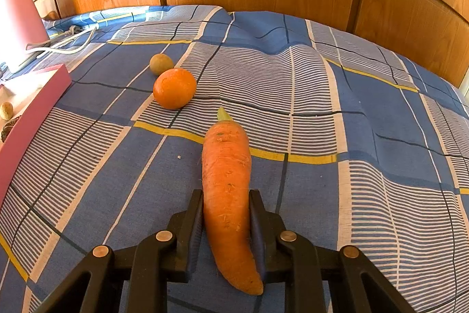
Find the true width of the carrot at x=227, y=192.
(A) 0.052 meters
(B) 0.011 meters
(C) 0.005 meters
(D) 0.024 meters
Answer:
D
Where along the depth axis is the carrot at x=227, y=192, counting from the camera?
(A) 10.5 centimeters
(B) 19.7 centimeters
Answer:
A
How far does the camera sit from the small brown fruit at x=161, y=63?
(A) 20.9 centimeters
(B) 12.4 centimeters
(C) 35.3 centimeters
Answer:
A
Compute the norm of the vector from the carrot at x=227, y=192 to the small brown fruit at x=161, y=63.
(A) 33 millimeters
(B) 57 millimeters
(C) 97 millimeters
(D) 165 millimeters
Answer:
D
